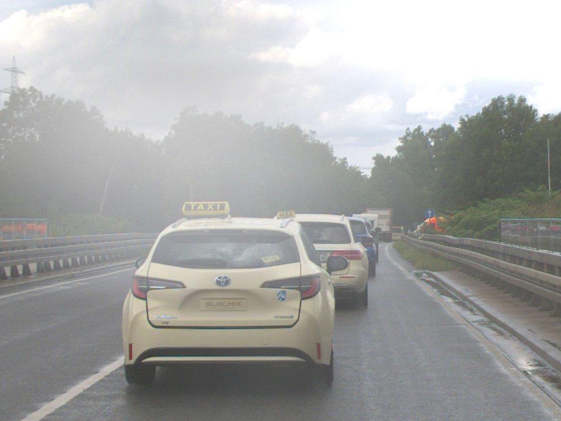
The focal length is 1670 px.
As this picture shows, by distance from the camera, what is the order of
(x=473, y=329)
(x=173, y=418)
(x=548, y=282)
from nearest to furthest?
1. (x=173, y=418)
2. (x=473, y=329)
3. (x=548, y=282)

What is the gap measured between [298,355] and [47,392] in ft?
7.28

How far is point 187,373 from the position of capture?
42.9 ft

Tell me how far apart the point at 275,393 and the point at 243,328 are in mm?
915

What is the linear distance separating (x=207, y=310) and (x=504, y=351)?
576 cm

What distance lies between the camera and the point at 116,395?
13.5 meters

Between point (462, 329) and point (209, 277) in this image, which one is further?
point (462, 329)

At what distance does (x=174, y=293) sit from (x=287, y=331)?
93cm

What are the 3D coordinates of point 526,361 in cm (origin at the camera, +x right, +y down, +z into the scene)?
(246, 151, 1659)

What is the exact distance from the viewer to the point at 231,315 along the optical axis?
13.0 m

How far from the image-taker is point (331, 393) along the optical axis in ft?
44.8

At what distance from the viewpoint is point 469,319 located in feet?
77.8

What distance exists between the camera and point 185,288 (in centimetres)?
1312

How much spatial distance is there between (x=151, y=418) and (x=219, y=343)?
3.26 ft

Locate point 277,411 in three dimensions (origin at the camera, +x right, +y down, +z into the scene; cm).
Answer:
(-3, 155, 1290)

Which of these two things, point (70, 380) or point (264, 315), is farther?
point (70, 380)

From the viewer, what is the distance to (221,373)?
1320cm

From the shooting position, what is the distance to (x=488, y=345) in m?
18.6

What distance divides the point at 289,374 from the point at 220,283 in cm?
93

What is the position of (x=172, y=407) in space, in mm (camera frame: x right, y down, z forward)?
(-837, 1522, 13022)

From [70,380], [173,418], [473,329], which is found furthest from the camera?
[473,329]

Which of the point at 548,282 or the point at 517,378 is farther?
the point at 548,282

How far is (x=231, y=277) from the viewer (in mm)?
13092
